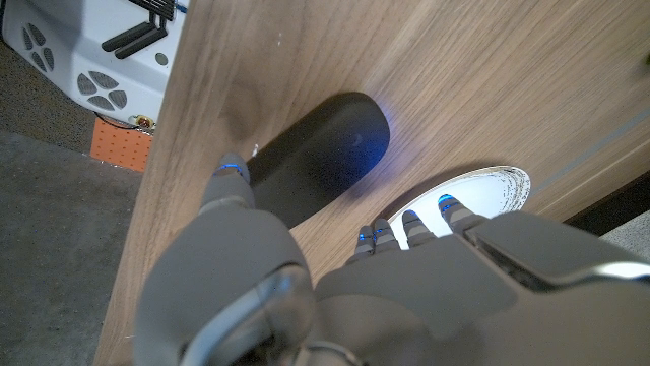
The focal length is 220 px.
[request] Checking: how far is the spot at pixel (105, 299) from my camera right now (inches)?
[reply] About 29.1 inches.
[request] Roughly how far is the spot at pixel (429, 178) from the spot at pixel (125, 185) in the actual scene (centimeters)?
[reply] About 126.0 centimeters.
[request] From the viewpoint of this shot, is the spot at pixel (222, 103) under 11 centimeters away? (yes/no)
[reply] No.
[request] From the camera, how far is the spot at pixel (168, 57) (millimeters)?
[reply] About 606 millimeters.
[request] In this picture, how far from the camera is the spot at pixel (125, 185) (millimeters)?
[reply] About 1006 millimeters.
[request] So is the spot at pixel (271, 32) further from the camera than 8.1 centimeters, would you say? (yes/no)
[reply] Yes.
